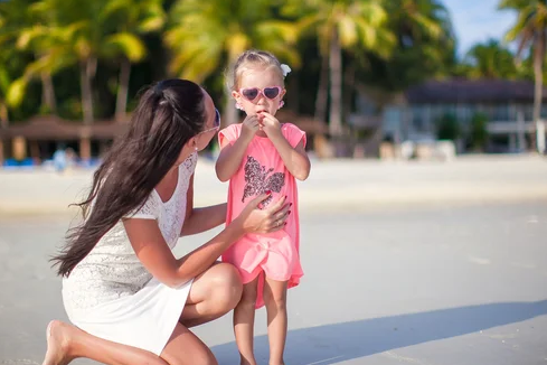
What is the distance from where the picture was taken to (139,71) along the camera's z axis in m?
35.9

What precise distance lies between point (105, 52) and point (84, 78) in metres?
3.01

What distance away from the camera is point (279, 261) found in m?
2.58

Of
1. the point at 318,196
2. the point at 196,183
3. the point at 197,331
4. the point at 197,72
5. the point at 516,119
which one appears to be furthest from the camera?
the point at 516,119

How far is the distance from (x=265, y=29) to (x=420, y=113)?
1812 centimetres

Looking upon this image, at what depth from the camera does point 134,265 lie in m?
2.55

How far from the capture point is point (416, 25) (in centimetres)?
3772

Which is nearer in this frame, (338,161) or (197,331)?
(197,331)

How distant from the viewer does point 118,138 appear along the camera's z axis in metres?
2.54

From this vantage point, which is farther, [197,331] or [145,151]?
[197,331]

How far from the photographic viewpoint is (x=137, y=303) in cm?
246

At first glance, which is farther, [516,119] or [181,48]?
[516,119]

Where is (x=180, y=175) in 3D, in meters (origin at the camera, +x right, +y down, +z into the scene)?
(-0.40, -0.03, 2.64)

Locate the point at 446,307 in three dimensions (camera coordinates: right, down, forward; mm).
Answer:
(1085, 781, 3908)

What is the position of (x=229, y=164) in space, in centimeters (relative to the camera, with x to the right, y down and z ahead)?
(-18, -8, 260)

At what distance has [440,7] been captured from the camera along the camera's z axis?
3765 centimetres

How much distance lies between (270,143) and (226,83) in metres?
0.36

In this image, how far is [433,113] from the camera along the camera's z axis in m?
42.9

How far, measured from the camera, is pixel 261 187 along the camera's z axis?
2668 mm

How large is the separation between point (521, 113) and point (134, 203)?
45.9m

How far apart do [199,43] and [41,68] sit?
7682 millimetres

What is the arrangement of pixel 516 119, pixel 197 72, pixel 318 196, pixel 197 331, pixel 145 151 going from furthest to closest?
pixel 516 119
pixel 197 72
pixel 318 196
pixel 197 331
pixel 145 151

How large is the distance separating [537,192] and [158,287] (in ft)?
38.1
